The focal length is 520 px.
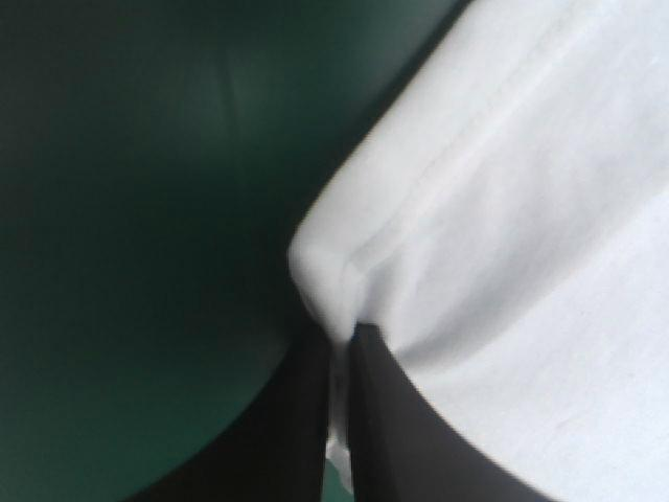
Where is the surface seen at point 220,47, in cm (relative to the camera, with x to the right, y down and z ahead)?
(-1.7, -2.7, 7.8)

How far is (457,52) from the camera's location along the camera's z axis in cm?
8.4

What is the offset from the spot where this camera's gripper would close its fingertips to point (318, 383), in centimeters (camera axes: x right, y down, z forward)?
(-0.4, -0.4, -3.1)

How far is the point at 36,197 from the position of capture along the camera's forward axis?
87 mm

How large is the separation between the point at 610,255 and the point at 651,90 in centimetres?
3.5

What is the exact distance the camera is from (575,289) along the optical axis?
0.377 ft

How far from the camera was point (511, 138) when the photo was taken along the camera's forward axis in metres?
0.097

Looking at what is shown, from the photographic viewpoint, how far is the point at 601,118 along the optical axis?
0.098 meters

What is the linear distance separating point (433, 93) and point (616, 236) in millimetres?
54

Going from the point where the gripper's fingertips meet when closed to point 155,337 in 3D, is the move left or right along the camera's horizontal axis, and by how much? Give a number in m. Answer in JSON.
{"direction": "left", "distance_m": 0.036}

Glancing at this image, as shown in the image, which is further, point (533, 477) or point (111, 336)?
point (533, 477)

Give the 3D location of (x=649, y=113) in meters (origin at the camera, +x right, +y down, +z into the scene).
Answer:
(0.059, -0.021, 0.097)

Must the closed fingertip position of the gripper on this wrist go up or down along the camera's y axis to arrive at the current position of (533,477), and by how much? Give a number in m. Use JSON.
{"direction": "down", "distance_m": 0.036}

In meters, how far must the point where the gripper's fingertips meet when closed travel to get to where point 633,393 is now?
0.077

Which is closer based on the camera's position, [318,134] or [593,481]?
[318,134]

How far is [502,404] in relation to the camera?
0.128m

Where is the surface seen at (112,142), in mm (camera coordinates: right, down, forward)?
(-35, -13, 83)

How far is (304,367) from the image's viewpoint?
0.316 ft

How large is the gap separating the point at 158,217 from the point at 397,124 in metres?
0.045

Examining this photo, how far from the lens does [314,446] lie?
0.244 feet

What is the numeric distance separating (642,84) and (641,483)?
0.390 ft

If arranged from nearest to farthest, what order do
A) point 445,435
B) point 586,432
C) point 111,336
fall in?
point 445,435 < point 111,336 < point 586,432

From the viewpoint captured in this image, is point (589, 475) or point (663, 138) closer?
point (663, 138)

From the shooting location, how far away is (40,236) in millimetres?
91

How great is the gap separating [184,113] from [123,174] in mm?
15

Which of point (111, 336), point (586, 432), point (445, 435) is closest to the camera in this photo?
point (445, 435)

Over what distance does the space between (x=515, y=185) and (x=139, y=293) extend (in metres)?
0.075
